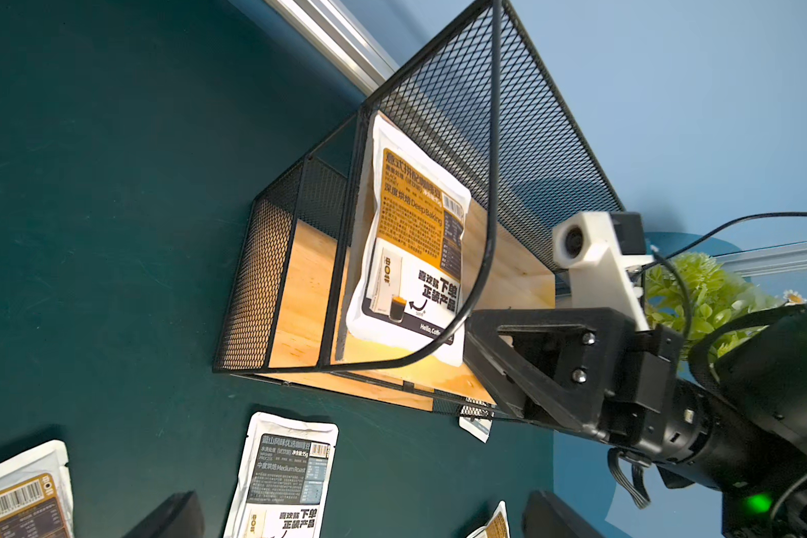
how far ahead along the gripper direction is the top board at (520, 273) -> 228 mm.
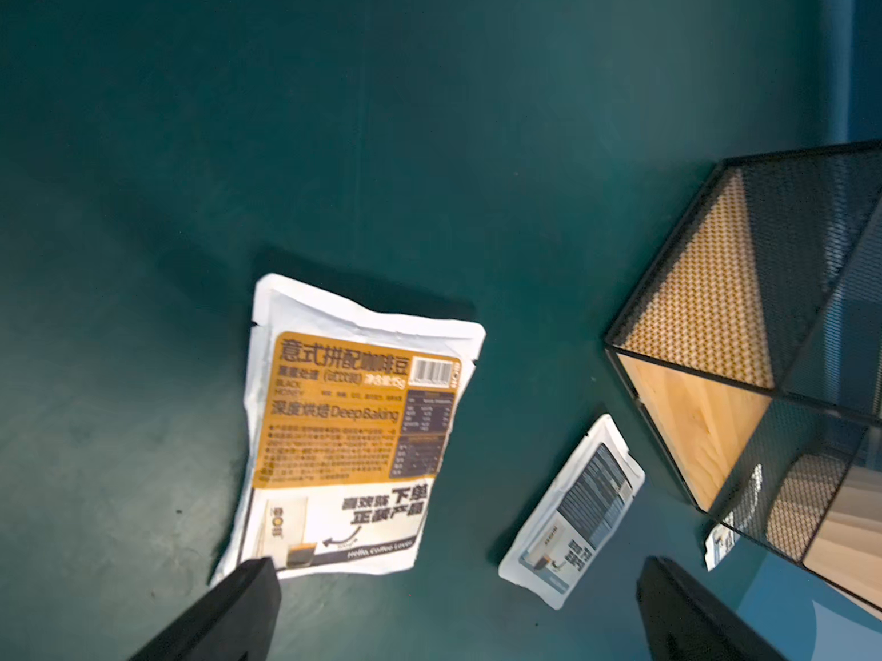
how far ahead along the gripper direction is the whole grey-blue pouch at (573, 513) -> 125 mm.
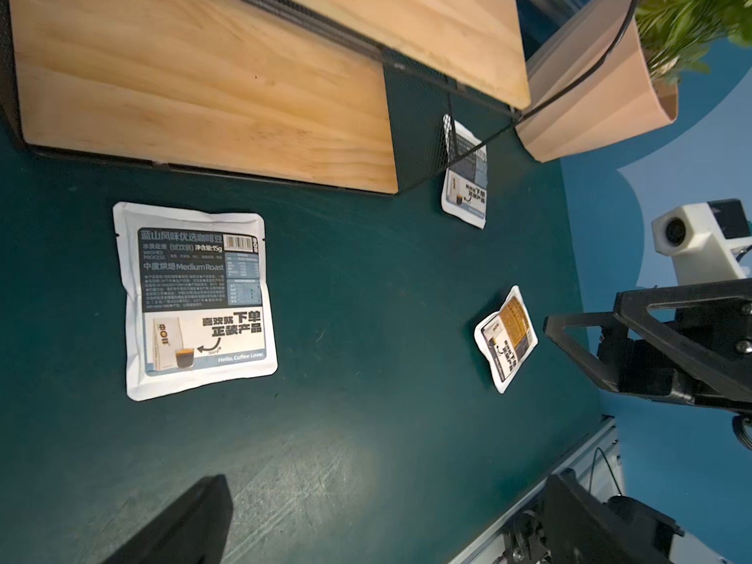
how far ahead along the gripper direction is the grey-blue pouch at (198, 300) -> 151 mm.
